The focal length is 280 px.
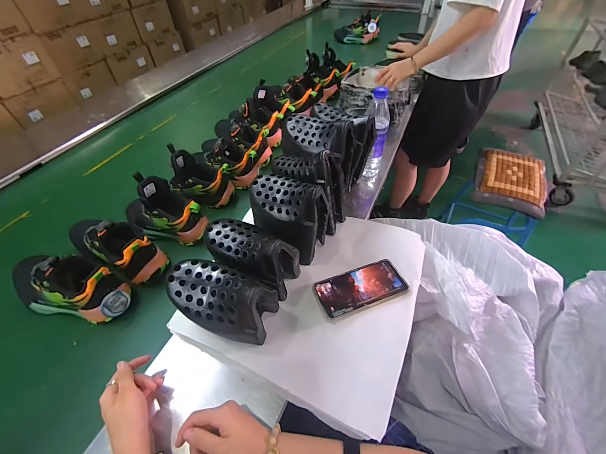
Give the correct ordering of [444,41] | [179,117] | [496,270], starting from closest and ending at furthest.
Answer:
[496,270] → [444,41] → [179,117]

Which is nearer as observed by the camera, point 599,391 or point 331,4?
point 599,391

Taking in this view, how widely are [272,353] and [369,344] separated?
15.3cm

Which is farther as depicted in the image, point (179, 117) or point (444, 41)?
point (179, 117)

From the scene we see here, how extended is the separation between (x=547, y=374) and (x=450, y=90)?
903 mm

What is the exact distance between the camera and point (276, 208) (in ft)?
1.508

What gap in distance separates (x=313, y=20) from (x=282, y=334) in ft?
8.708

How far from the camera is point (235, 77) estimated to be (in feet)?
4.265

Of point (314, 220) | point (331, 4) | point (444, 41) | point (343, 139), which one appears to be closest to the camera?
point (314, 220)

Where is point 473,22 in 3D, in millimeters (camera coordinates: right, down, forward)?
(499, -598, 819)

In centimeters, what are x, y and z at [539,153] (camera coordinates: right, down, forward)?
(162.3, -50.7, 192.5)

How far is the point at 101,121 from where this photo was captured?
102.7cm

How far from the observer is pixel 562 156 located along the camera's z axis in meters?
1.525

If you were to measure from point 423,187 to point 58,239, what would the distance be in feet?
4.958

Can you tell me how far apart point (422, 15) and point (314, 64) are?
52.53 inches

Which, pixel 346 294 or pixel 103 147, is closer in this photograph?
pixel 346 294

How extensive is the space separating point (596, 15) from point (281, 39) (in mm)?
1756

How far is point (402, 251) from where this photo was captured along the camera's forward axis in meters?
0.549

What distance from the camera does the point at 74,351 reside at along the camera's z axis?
0.515 metres

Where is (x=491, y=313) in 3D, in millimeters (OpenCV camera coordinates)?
(443, 203, 658)

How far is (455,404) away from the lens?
64.2cm

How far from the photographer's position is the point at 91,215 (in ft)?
2.836

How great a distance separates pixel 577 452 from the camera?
1.952ft
